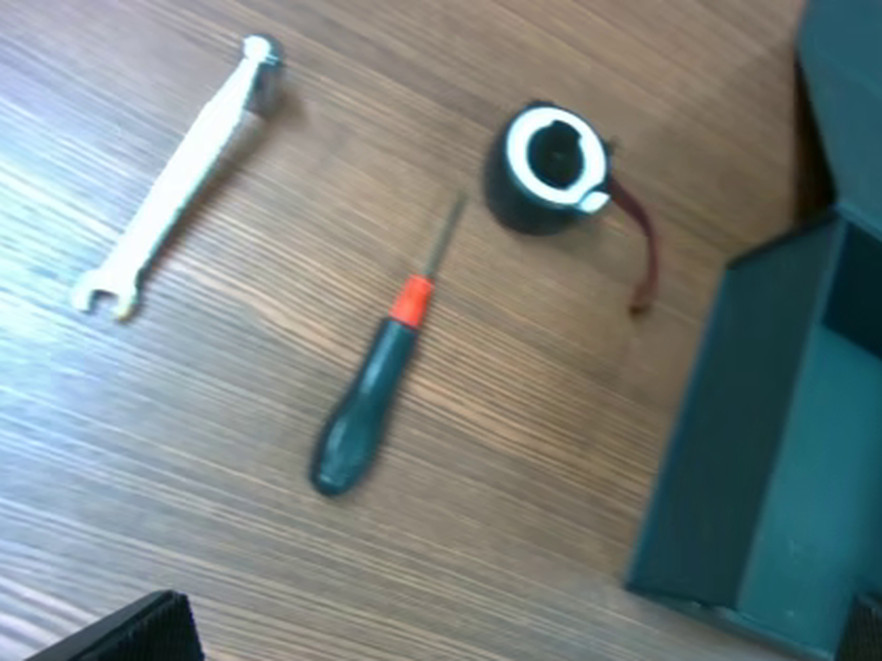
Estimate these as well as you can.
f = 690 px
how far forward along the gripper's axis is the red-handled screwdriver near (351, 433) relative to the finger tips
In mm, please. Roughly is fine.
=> 165 mm
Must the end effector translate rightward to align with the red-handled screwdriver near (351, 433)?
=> no
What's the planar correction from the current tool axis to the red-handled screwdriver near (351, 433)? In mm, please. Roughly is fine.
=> left 68 mm, then down 67 mm
